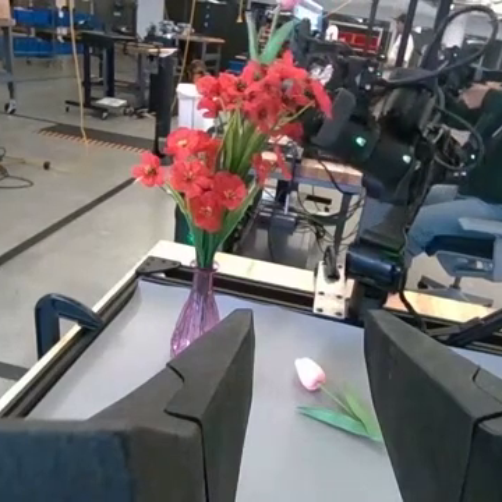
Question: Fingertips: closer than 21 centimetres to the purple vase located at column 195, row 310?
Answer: no

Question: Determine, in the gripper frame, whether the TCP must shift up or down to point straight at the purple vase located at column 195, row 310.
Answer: down

